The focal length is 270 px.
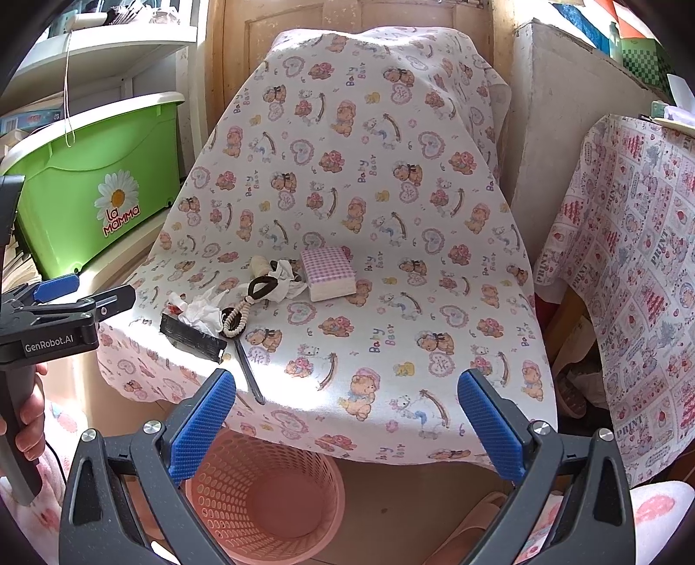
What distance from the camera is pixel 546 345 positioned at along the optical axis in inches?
19.87

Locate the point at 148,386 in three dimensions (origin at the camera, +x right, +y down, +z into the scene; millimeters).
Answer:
(-348, 163, 351)

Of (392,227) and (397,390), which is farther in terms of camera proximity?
(392,227)

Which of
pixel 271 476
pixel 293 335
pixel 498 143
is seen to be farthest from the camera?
pixel 271 476

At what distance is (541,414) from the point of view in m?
0.174

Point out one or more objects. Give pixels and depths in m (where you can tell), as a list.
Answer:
- teddy-bear cloth (391,226): 0.350 m
- black wrapper (191,337): 0.232 m
- pink checked packet (328,274): 0.286 m
- crumpled white tissue (202,313): 0.247 m
- thin black rod (249,371): 0.215 m
- pink mesh bin (265,500)

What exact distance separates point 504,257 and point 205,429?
1.294 feet

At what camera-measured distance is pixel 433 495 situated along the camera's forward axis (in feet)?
1.433

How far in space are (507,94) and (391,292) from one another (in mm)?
445

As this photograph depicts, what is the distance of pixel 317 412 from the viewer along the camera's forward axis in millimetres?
194

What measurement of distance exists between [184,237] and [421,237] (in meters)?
0.383

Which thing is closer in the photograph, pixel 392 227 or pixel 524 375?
pixel 524 375

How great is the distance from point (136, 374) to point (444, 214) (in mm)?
543

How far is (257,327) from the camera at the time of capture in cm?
26.1

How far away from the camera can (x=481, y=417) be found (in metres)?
0.081

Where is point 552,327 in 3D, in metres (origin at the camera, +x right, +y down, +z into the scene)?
(0.479, 0.079, 0.483)

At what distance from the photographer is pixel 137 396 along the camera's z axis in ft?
1.140

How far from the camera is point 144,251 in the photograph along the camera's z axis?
415mm
